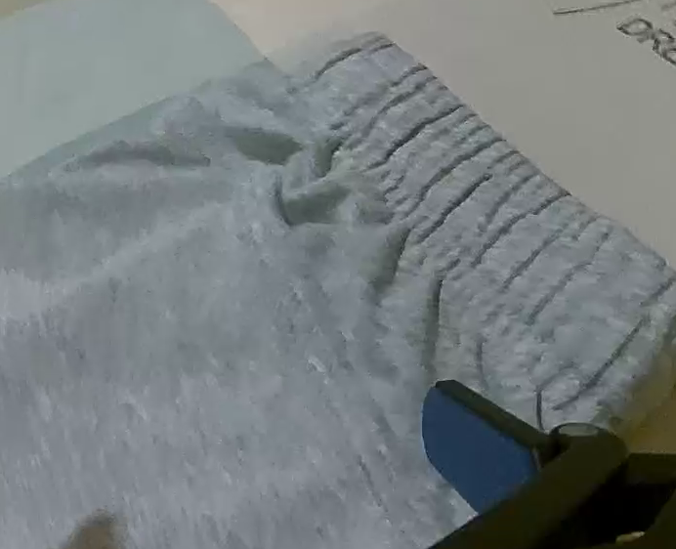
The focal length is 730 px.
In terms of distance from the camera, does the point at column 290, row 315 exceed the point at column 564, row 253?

Yes

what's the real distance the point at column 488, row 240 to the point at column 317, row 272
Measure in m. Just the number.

0.048

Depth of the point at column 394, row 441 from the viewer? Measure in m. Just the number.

0.155

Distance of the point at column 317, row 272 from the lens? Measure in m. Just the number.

0.189

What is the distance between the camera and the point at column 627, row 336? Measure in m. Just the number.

0.126

